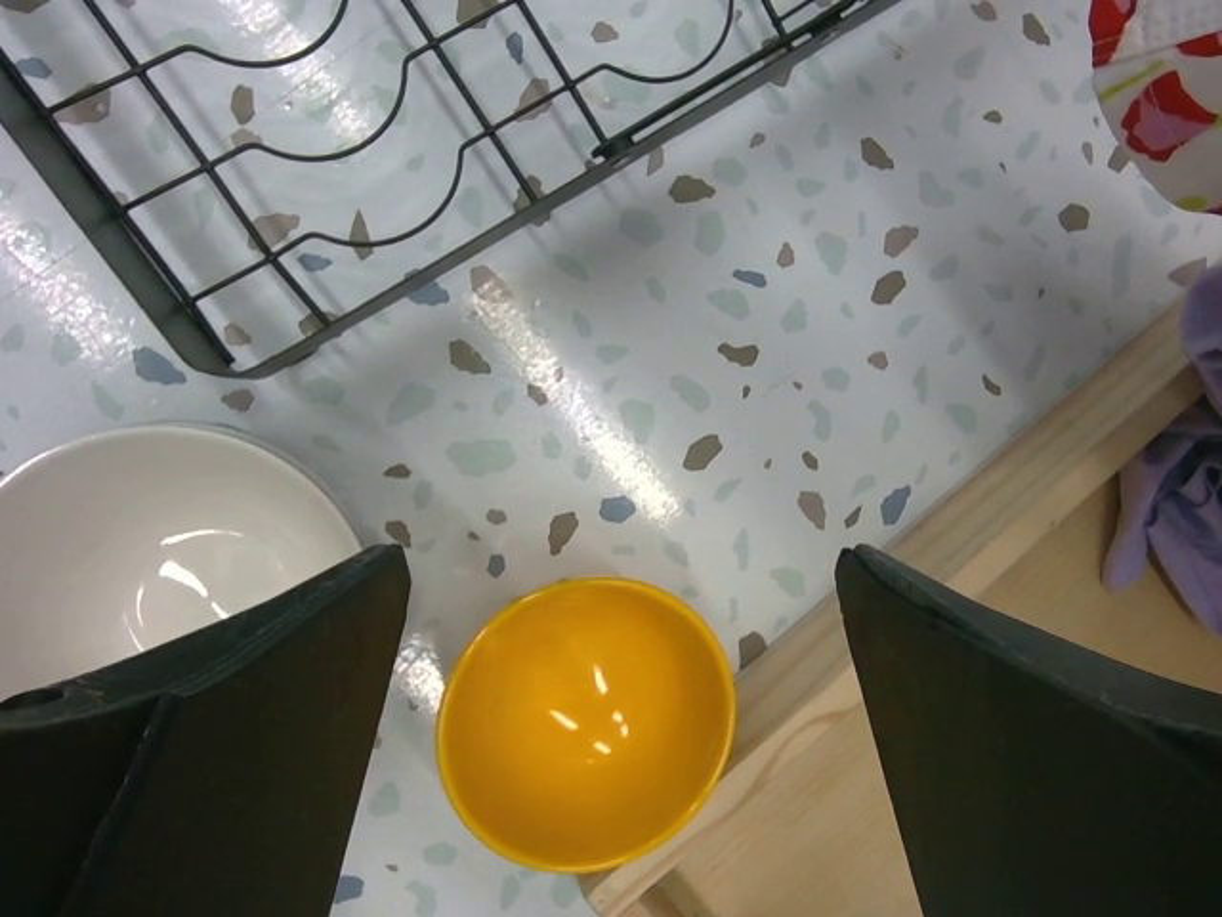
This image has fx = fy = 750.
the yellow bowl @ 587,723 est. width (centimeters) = 11
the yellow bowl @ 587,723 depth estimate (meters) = 0.31
